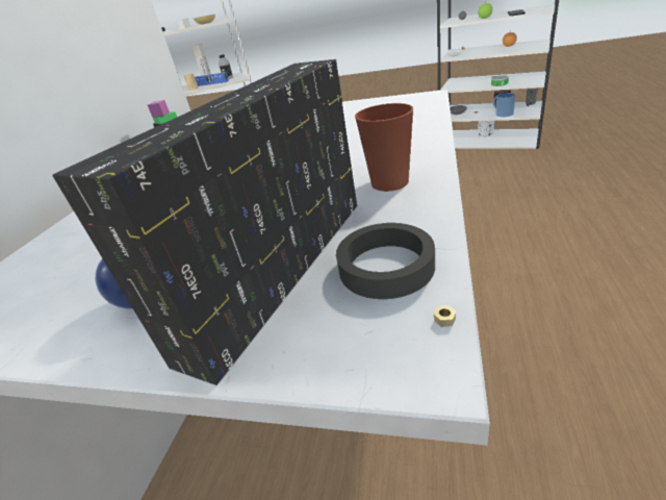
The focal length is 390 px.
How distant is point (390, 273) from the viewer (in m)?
0.359

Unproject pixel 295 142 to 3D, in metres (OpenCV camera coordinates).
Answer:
(-0.036, -0.102, 0.372)

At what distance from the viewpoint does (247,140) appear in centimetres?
31.1

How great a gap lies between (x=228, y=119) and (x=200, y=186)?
57mm

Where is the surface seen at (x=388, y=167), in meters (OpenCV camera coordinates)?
(0.074, -0.110, 0.523)

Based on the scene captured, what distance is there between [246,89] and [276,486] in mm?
846

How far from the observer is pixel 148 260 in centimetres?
24.7

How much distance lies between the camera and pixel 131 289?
28.1 centimetres

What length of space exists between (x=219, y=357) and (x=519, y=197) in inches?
66.77

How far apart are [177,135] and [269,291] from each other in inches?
6.26

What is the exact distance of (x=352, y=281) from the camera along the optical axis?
0.374 m

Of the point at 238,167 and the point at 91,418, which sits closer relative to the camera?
the point at 238,167

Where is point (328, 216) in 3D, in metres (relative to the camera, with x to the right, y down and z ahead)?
(-0.005, -0.039, 0.453)

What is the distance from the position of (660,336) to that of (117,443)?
1.343 metres

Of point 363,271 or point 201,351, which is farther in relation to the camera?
point 363,271

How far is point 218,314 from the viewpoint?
12.03 inches

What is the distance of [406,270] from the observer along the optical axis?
1.180 feet

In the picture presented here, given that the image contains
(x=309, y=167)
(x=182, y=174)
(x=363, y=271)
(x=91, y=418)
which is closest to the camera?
(x=182, y=174)

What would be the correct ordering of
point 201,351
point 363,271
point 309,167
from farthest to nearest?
point 309,167, point 363,271, point 201,351

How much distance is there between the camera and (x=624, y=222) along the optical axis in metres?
1.447

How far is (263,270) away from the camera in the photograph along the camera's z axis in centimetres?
35.3

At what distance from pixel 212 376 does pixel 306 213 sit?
183 mm
